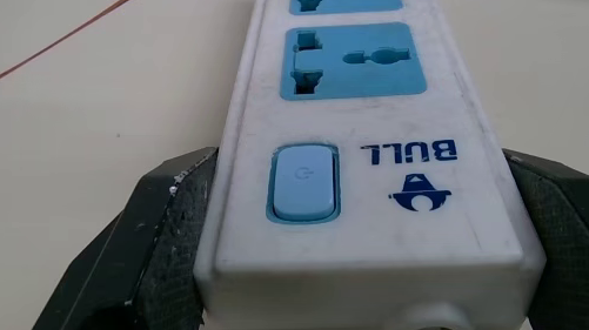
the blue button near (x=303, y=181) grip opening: 0.01 metres
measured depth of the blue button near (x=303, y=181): 0.08 metres
